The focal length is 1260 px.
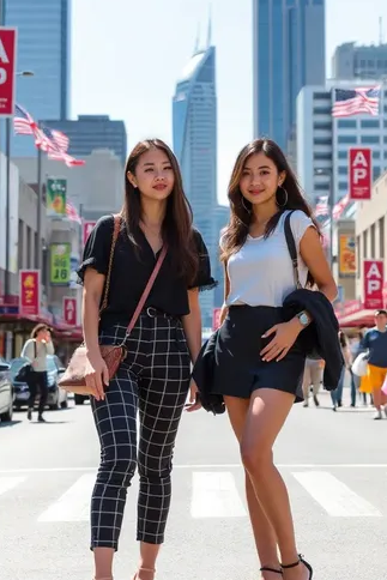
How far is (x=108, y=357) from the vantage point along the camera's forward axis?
5049 millimetres

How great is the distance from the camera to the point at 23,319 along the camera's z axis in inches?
2123

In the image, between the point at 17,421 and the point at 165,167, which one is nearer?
the point at 165,167

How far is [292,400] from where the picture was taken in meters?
5.08

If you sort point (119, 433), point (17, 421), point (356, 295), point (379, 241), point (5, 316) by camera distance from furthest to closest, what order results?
point (356, 295) > point (379, 241) > point (5, 316) > point (17, 421) > point (119, 433)

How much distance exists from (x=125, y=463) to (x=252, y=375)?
623 millimetres

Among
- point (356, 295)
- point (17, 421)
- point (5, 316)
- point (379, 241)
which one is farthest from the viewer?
point (356, 295)

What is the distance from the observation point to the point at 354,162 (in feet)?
178

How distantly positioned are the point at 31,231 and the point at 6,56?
139 ft

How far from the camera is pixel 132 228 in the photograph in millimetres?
5314

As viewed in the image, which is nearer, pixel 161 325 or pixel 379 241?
pixel 161 325

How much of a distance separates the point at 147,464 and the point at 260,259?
99cm

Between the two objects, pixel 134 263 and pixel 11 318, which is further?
pixel 11 318

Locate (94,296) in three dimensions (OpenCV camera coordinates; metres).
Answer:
(-0.41, 0.03, 5.19)

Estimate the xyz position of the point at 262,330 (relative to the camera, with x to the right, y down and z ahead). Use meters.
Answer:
(0.28, 0.16, 5.12)

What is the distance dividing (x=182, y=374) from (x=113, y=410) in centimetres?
39

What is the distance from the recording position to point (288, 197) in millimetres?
5466

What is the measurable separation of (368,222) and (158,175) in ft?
208

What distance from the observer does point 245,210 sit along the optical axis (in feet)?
18.0

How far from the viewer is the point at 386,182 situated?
6054 cm

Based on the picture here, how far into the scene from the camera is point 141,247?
17.3 ft

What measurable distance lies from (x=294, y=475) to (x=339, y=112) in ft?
111

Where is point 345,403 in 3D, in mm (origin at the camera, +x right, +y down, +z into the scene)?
(4050, 3014, 33601)
